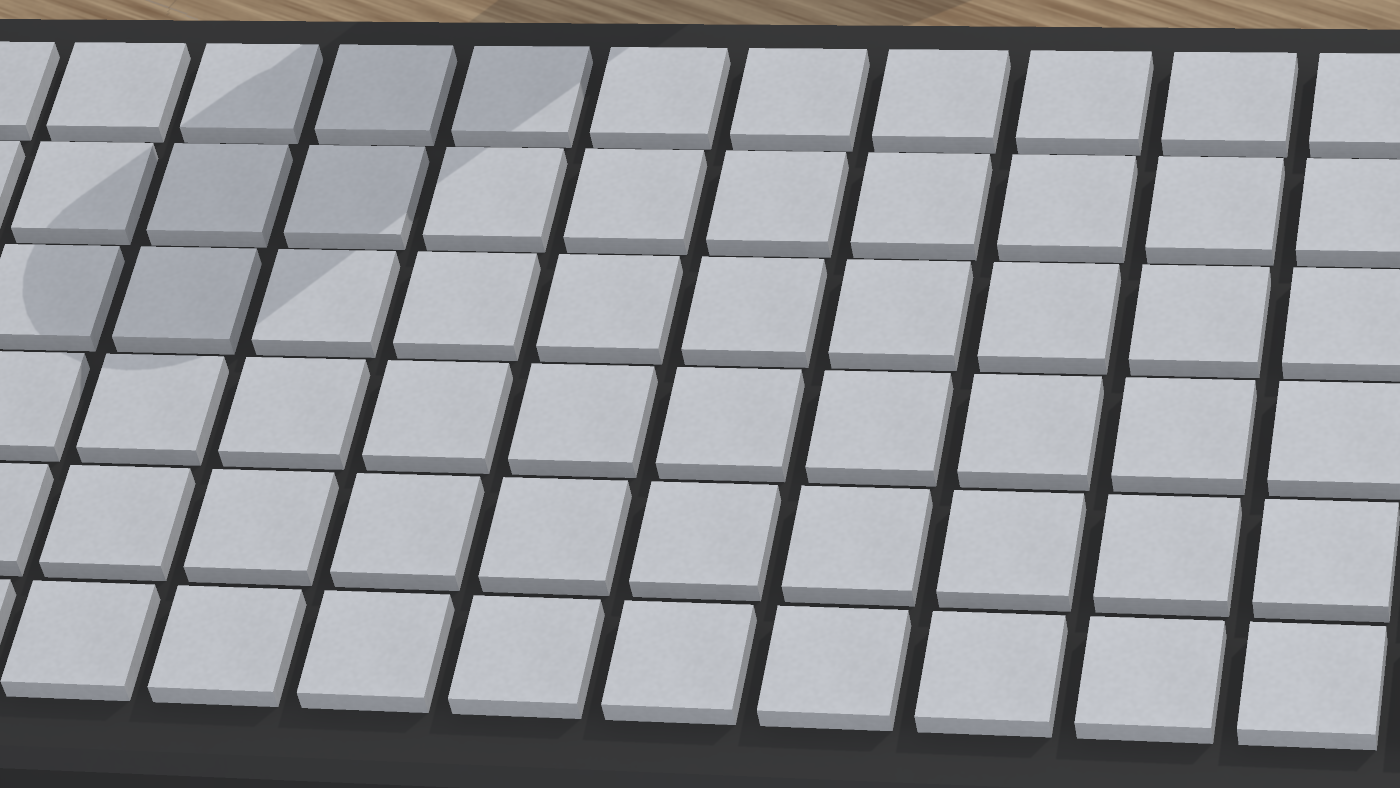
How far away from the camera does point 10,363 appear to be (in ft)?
2.152

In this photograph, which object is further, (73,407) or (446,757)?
(73,407)

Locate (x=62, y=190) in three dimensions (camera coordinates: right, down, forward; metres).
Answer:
(-0.085, -0.027, 0.676)

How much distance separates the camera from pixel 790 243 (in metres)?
0.649

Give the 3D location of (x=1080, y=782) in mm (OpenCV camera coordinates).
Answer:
(44, 45, 588)

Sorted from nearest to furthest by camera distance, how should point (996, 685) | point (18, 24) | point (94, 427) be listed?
point (996, 685)
point (94, 427)
point (18, 24)

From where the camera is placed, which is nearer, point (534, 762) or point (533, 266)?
point (534, 762)

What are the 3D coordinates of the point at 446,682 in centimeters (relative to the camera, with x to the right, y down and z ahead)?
(-3.1, 3.5, 61.3)

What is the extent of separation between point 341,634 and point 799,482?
0.060m

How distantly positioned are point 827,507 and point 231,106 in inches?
4.50

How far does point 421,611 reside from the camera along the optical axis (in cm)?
61.7

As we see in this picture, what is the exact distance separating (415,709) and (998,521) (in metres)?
0.074

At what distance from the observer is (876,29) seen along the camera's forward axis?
67.7cm

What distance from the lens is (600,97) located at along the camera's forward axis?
67.2cm

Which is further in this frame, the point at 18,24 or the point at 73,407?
the point at 18,24

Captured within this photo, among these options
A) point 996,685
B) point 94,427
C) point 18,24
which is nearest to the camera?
point 996,685

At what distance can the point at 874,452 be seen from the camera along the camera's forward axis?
0.623m

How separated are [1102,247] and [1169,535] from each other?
49 millimetres

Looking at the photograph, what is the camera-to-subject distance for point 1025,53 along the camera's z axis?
2.196 feet

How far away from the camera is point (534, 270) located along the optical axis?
0.654 metres

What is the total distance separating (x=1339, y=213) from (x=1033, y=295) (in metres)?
0.040

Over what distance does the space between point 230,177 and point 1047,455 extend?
0.124 meters

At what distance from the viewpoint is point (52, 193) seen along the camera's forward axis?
2.217 feet
